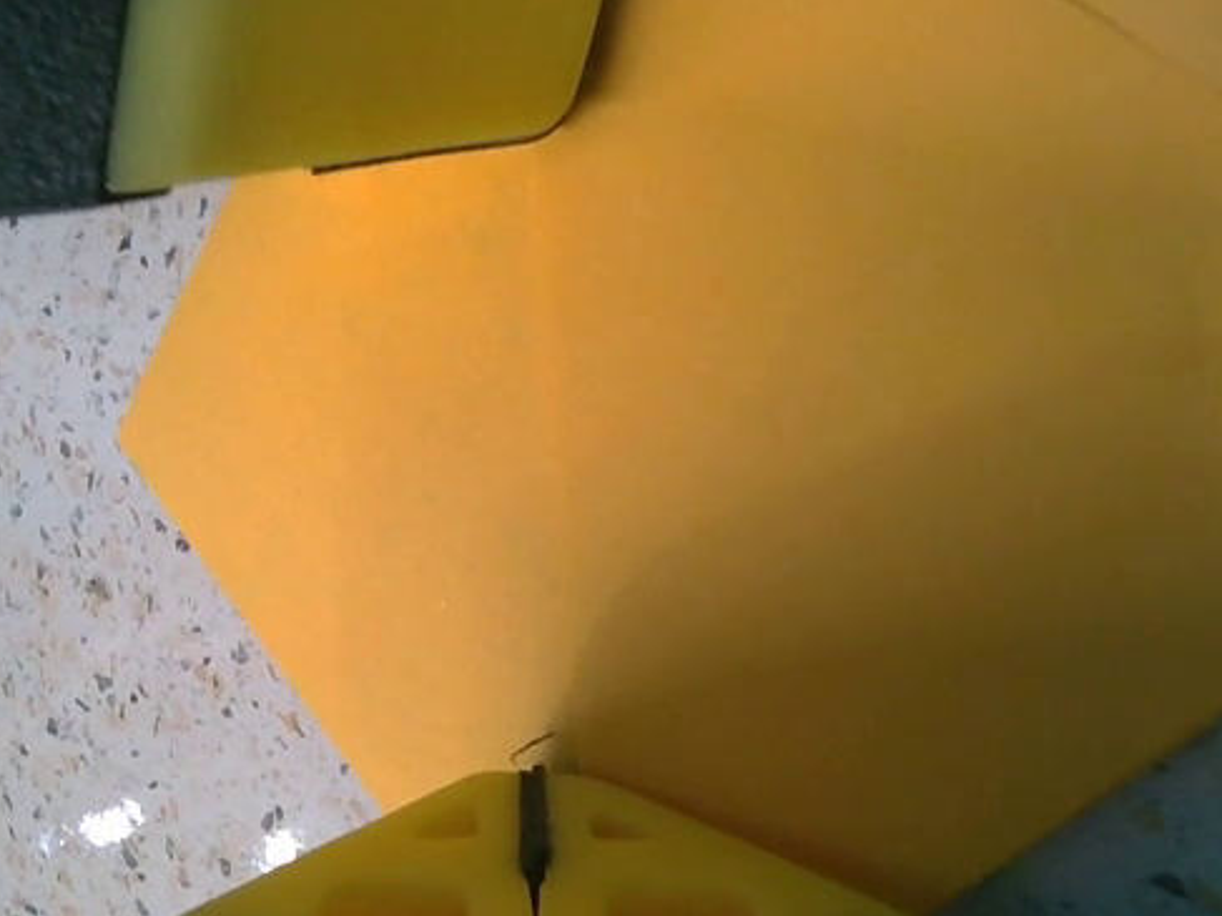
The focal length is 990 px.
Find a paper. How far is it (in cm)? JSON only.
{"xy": [819, 432], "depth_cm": 7.6}
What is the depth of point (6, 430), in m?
0.14
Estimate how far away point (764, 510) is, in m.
0.08
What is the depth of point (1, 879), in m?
0.16
